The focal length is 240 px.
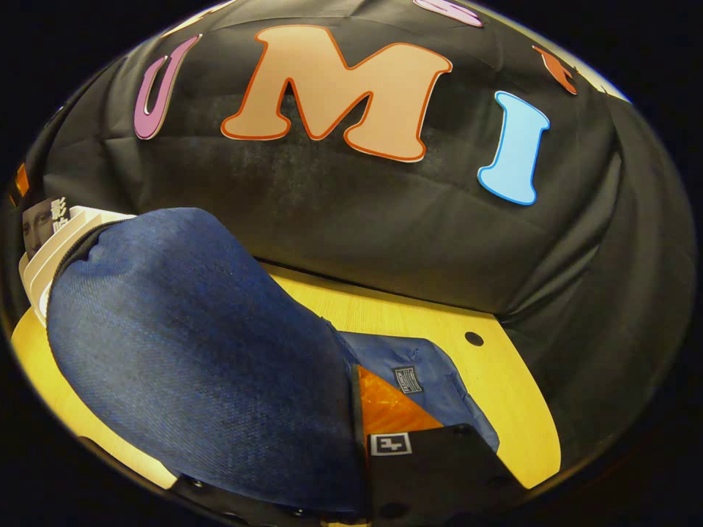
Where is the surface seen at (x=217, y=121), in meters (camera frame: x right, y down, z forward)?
(-0.242, -0.298, 0.301)

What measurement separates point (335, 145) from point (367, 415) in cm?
40.3

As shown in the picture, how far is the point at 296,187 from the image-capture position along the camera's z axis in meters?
0.388

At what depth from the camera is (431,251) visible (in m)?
0.458

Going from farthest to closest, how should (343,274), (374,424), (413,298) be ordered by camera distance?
1. (413,298)
2. (343,274)
3. (374,424)

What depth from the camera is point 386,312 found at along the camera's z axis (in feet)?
1.570

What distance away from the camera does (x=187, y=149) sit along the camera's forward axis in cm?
32.6

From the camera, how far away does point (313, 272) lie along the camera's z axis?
1.704 feet

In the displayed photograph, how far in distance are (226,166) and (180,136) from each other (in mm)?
147

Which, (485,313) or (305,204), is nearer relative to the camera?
(305,204)

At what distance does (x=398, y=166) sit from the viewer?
37.2 cm

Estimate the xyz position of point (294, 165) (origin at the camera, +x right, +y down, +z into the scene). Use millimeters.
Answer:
(-99, -192, 366)

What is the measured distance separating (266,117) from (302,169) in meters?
0.126

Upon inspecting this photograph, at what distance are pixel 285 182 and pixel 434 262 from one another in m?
0.343

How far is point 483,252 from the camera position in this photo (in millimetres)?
460

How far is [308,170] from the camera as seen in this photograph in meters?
0.373

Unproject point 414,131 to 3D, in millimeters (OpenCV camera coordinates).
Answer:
(108, -259, 336)

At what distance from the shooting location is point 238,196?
39.3 cm

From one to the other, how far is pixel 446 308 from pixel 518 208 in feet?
1.072

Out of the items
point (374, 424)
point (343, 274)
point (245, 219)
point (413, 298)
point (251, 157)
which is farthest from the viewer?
point (413, 298)

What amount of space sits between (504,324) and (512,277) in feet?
0.688

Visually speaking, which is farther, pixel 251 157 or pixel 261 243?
pixel 261 243

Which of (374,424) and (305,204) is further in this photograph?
(305,204)
